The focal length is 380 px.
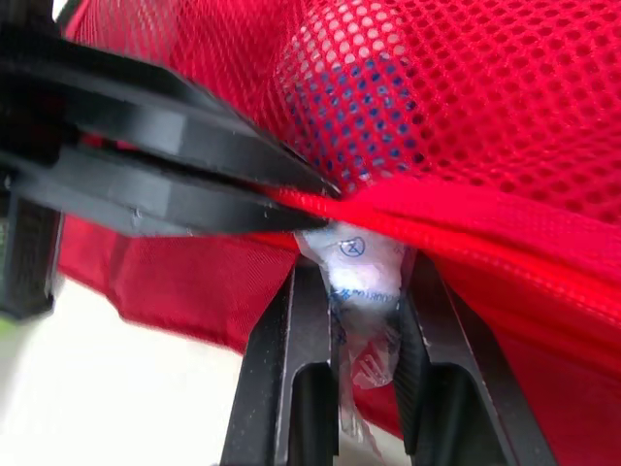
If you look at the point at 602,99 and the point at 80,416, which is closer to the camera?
the point at 602,99

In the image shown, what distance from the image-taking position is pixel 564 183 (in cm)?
7.5

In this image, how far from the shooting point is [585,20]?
8.7 centimetres

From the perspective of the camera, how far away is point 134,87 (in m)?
0.063

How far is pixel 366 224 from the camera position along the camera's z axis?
0.236 ft

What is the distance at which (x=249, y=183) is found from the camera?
0.230ft

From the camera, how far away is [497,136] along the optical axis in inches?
3.38

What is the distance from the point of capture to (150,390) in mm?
134

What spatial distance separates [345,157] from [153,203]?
4.7 centimetres

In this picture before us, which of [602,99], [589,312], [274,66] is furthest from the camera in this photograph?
[274,66]

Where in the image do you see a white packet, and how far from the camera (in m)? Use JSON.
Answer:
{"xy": [351, 250], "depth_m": 0.074}

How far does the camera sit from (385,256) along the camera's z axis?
0.073 meters

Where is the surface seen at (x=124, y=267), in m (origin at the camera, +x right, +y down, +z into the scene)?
(-0.074, 0.015, 0.148)

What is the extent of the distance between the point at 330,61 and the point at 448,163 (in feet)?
0.145

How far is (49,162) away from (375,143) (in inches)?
2.64

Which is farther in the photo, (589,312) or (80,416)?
(80,416)

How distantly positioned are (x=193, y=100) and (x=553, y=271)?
66 millimetres

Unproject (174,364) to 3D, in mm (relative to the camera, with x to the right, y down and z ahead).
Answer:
(-49, 48, 131)
